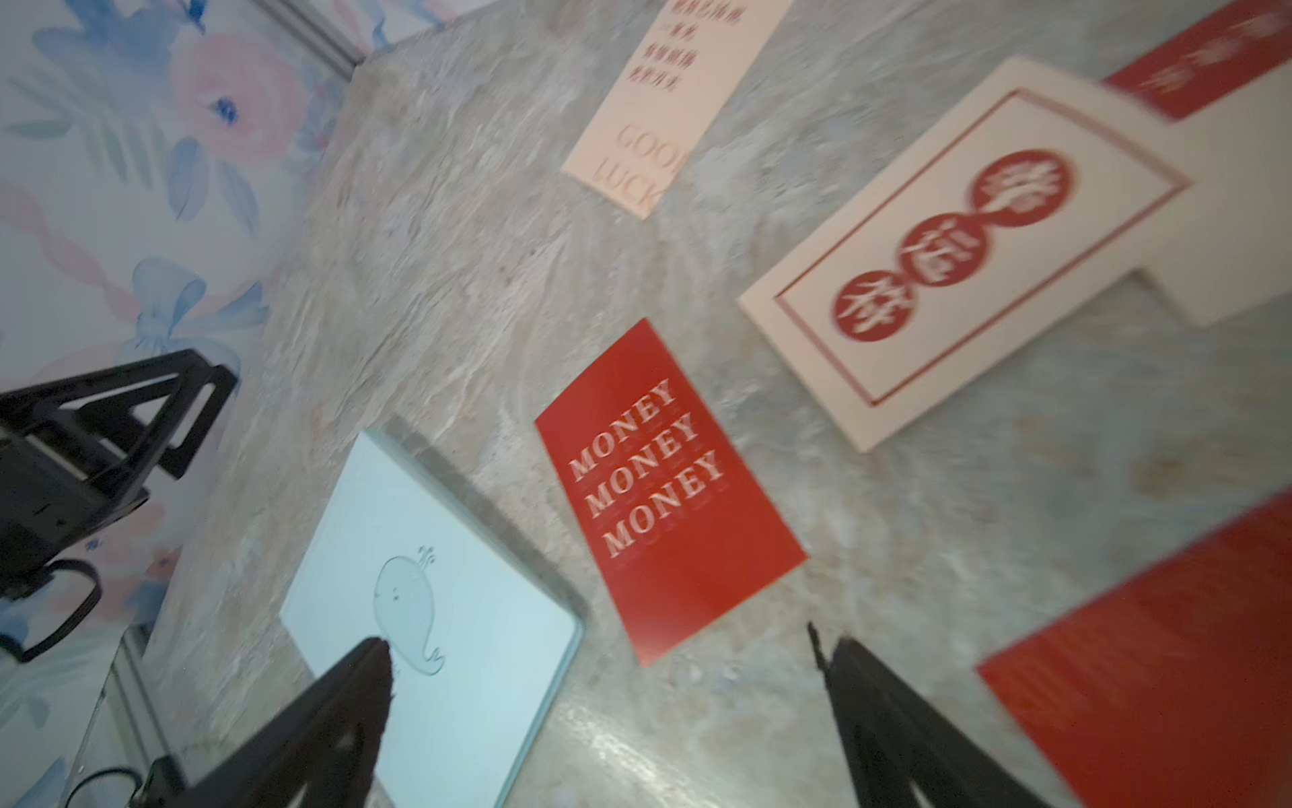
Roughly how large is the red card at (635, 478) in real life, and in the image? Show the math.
True size ~ 14.3 cm
Edges: (571, 383), (725, 612)
Size in pixels = sqrt((725 - 571)**2 + (612 - 383)**2) = 276 px
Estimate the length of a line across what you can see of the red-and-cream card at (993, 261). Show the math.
True size ~ 9.4 cm
Edges: (905, 152), (1047, 327)
Size in pixels = sqrt((1047 - 905)**2 + (327 - 152)**2) = 225 px
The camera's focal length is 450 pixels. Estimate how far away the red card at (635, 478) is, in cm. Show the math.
Depth = focal length * true size / size in pixels = 450 * 14.3 / 276 = 23.3 cm
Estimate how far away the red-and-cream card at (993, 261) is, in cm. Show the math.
Depth = focal length * true size / size in pixels = 450 * 9.4 / 225 = 18.8 cm
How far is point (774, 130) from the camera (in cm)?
24.6
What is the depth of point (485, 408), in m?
0.312
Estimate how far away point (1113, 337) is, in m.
0.159
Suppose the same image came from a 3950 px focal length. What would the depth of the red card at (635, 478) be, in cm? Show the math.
Depth = focal length * true size / size in pixels = 3950 * 14.3 / 276 = 204.7 cm
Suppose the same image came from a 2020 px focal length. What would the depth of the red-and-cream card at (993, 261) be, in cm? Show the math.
Depth = focal length * true size / size in pixels = 2020 * 9.4 / 225 = 84.4 cm
